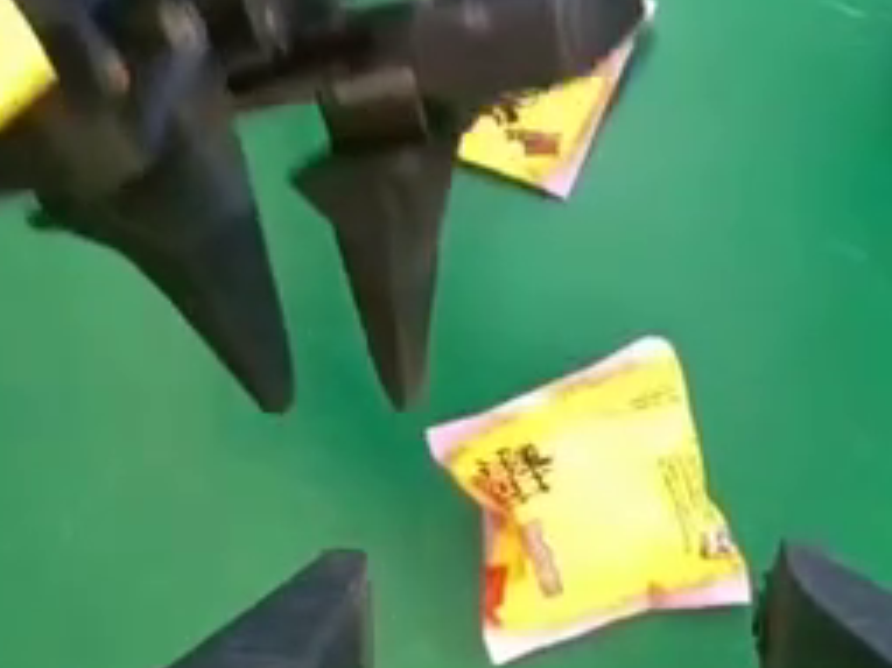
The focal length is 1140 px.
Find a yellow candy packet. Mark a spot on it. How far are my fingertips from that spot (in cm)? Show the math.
Where the fingertips would meet: at (580, 595), depth: about 10.9 cm
Yellow candy packet: at (610, 550), depth: about 33.3 cm
Forward = object depth - fingertip depth = 33.3 - 10.9 = 22.4 cm
Right of the fingertips: about 3.0 cm
Down from the fingertips: about 2.5 cm
Total distance = sqrt(forward^2 + right^2 + down^2) = sqrt(22.4^2 + 3.0^2 + 2.5^2) = 22.7 cm
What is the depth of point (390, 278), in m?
0.259
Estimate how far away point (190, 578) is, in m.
0.352
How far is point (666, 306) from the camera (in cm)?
36.1
